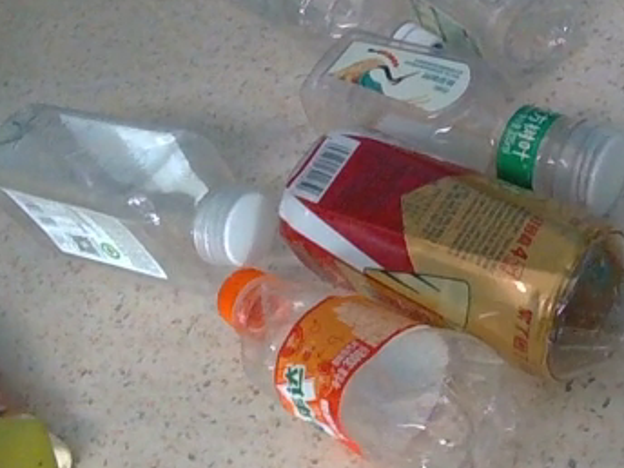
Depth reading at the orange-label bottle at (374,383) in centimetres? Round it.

25

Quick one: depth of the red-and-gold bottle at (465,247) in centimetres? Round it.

26

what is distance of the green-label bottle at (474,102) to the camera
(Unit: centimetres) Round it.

32

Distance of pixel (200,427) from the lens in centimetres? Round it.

35

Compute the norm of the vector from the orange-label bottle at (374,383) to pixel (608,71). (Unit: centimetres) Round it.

22

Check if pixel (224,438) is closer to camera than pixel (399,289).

no

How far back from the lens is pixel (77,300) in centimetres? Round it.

43

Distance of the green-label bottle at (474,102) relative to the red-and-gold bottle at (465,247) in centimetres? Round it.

8

